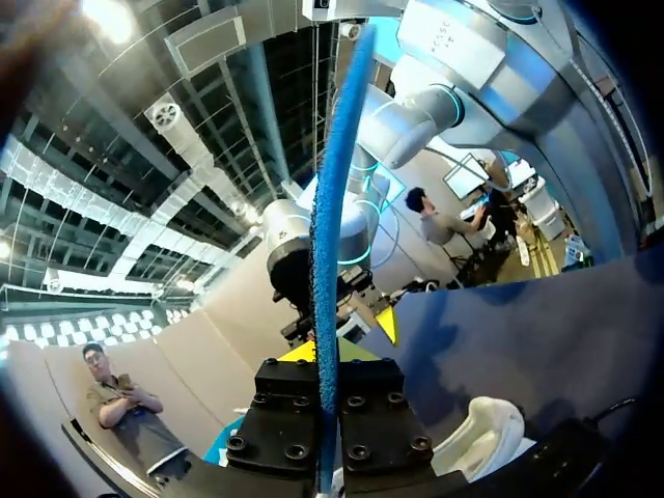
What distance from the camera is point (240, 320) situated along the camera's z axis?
2339 mm

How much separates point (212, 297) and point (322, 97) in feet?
20.086

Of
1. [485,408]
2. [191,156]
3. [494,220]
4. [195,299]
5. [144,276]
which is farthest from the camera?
[195,299]

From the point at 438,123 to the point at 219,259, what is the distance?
7.756m

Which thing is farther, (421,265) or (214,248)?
(214,248)

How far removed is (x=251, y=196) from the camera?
22.021 ft

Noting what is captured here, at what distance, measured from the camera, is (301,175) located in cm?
736.2

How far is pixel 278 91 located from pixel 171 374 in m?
5.757

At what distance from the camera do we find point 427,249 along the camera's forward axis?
2111 mm

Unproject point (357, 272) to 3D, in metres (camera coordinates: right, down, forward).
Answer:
(0.035, 0.023, 0.275)

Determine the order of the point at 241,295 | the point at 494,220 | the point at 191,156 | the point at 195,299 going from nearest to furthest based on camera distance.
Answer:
the point at 494,220
the point at 241,295
the point at 191,156
the point at 195,299

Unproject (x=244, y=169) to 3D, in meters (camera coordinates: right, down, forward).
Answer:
(-2.487, -2.462, 5.718)

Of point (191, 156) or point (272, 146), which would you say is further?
point (272, 146)

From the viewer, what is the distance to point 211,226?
6163mm

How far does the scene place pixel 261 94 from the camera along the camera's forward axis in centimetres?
376.7

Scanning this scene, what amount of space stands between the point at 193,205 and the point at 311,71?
4.845 meters

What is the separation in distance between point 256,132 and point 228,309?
484.3 centimetres

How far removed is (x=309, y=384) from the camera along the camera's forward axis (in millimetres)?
71

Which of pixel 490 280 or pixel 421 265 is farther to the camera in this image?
pixel 421 265

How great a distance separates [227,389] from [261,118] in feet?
18.716

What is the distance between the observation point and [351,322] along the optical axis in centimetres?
169.5

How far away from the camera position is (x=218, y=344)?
223.8 centimetres

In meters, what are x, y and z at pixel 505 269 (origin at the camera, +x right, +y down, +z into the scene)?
(1.623, 0.139, 1.543)
